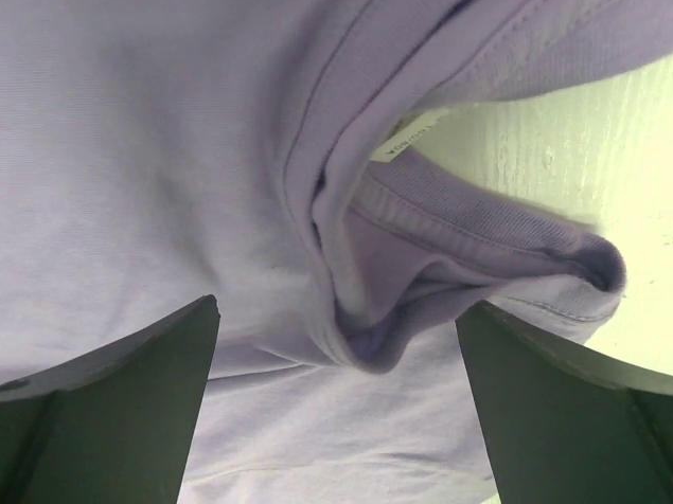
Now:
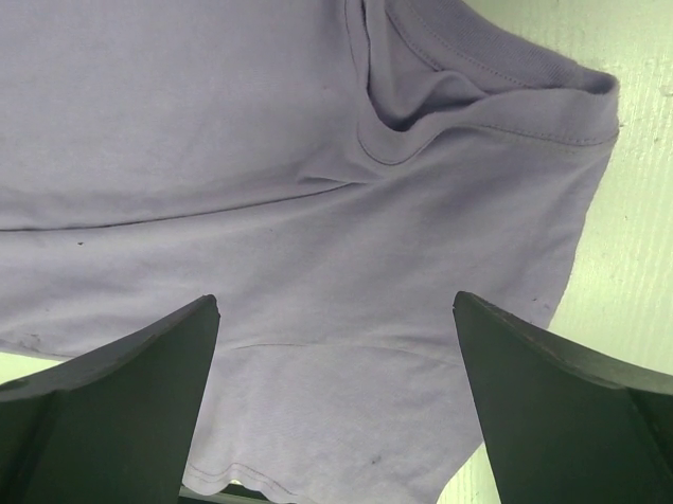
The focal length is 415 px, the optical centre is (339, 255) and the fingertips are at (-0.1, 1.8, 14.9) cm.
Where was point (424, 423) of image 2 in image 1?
out of view
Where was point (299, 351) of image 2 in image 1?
[285, 471]
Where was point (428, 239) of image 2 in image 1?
[412, 383]
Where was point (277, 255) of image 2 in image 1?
[248, 405]
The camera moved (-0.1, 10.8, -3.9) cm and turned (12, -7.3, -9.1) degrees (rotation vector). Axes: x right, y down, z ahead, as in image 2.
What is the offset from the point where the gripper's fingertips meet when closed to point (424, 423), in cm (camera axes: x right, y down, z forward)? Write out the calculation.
Match in image 1: out of view, so can't triangulate
Depth ≈ 24.5 cm
Right of the camera = (x − centre x) × depth ÷ focal length = (424 − 339) × 24.5 ÷ 415 = 5.0 cm
Down from the camera = (y − centre y) × depth ÷ focal length = (423 − 255) × 24.5 ÷ 415 = 9.9 cm
Offset = (right, down, depth) − fingertips = (5.0, 9.9, 24.5) − (-0.1, 1.8, 14.9) = (5.1, 8.1, 9.6) cm
Is that point where the fingertips would close? no
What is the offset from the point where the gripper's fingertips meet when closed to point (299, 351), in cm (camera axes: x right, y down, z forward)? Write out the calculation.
Match in image 1: (285, 471)
Lens distortion: small
Corrected for the turn = (285, 471) rotated by (-12, 7.3, 9.1) degrees = (289, 583)
Disparity in y = 583 − 351 = 232 px
Pixels from centre = 583 − 255 = 328 px
Depth = (focal length × move down − pixels from centre × move ahead) ÷ disparity = (415 × 10.8 − 328 × (-3.9)) ÷ 232 = (4482 − (-1279.2)) ÷ 232 = 5761.2 ÷ 232 = 24.8 cm
Right of the camera = (x − centre x) × depth ÷ focal length = (299 − 339) × 24.8 ÷ 415 = -2.4 cm
Down from the camera = (y − centre y) × depth ÷ focal length = (351 − 255) × 24.8 ÷ 415 = 5.7 cm
Offset = (right, down, depth) − fingertips = (-2.4, 5.7, 24.8) − (-0.1, 1.8, 14.9) = (-2.3, 3.9, 9.9) cm
Is that point where the fingertips would close? no
